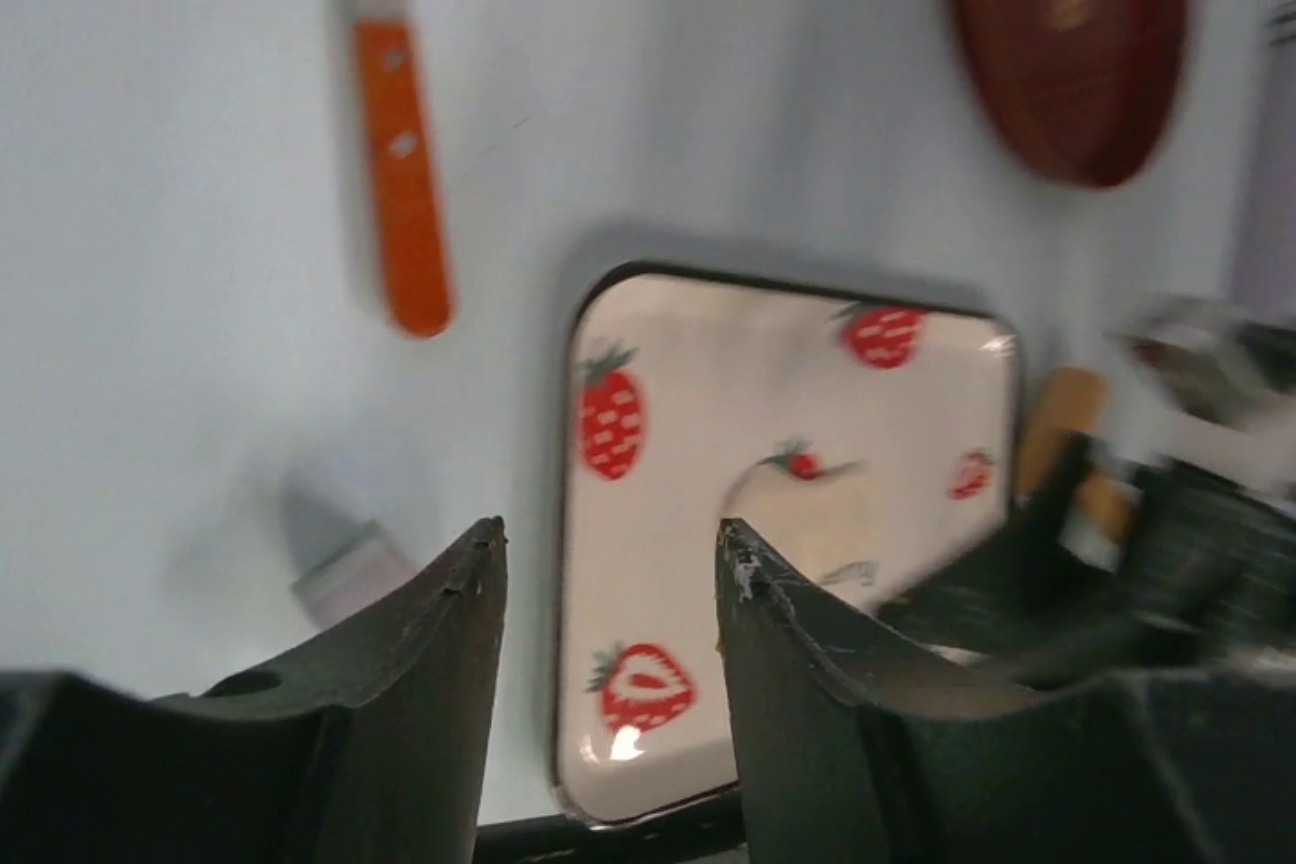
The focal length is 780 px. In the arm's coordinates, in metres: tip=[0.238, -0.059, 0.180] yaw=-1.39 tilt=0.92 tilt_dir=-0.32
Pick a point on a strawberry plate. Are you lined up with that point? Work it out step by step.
Strawberry plate: pixel (800, 409)
Where the gripper would land, going straight down: (368, 444)
Gap right in the image ≈ 0.235 m
Gap up in the image ≈ 0.003 m
Image right, in the arm's axes = (cos(yaw), sin(yaw)) = (cos(-1.39), sin(-1.39)) = (0.180, -0.984)
Image up, in the arm's axes = (-sin(yaw), cos(yaw)) = (0.984, 0.180)
Move = gap right * image right + gap up * image up = 0.235 * (0.180, -0.984) + 0.003 * (0.984, 0.180) = (0.045, -0.231) m
Target = tip + move = (0.238, -0.059) + (0.045, -0.231) = (0.283, -0.290) m
Length of the move = sqrt(0.045^2 + (-0.231)^2) = 0.235 m
Lined up (within 0.02 m)? 0.235 >= 0.02, so no
